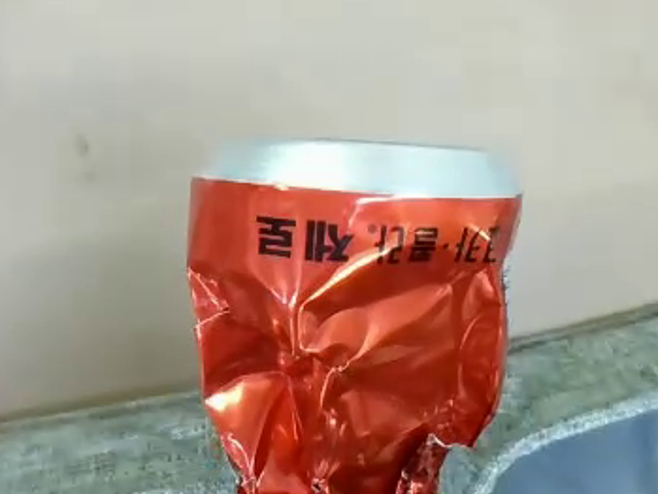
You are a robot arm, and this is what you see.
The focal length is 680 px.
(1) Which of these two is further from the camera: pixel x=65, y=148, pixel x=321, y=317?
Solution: pixel x=65, y=148
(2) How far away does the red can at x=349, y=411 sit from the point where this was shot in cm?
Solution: approximately 9.5 cm
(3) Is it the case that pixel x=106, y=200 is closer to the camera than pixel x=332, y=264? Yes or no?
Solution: no
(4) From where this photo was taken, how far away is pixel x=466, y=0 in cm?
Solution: approximately 28.5 cm
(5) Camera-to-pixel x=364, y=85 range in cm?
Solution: approximately 28.2 cm
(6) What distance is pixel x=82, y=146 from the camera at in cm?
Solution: approximately 26.5 cm
